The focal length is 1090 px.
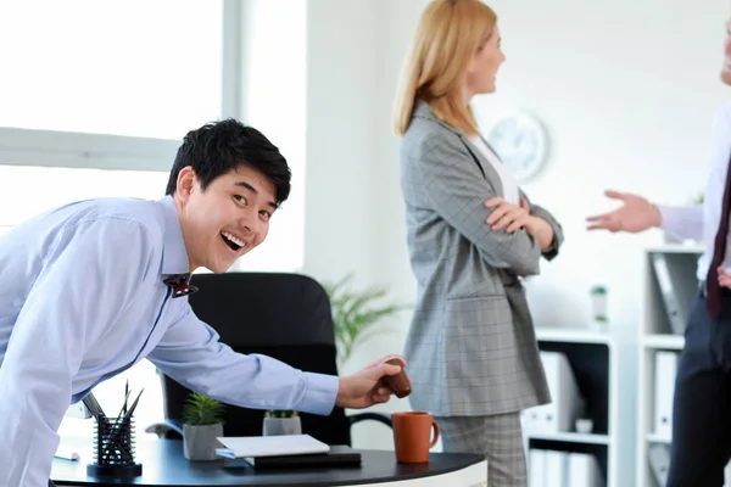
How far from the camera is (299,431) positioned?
237 centimetres

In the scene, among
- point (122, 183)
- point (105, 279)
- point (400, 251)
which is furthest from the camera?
point (400, 251)

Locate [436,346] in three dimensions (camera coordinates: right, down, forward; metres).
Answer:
(0.17, 0.25, 2.59)

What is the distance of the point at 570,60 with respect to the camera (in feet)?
14.9

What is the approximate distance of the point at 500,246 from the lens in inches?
99.0

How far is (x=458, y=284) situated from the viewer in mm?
2566

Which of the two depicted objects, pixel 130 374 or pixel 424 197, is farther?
pixel 130 374

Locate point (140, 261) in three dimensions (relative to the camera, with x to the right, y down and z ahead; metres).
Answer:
(-0.35, 0.03, 1.72)

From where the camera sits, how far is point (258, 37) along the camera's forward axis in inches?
182

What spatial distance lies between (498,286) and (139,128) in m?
2.13

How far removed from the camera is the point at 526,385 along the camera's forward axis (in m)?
2.62

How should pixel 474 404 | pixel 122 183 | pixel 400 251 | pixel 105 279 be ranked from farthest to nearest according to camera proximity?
pixel 400 251 > pixel 122 183 > pixel 474 404 > pixel 105 279

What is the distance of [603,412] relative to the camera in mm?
4359

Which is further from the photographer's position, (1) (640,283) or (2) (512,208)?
(1) (640,283)

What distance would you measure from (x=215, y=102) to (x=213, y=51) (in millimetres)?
216

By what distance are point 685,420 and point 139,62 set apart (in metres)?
2.54

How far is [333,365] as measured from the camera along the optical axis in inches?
113

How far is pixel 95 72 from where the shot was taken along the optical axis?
161 inches

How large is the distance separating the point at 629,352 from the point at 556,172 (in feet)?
2.66

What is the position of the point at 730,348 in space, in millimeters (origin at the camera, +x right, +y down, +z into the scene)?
(890, 257, 2656)

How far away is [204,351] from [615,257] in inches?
103

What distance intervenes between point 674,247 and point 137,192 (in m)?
2.04

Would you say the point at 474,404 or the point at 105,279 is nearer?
the point at 105,279
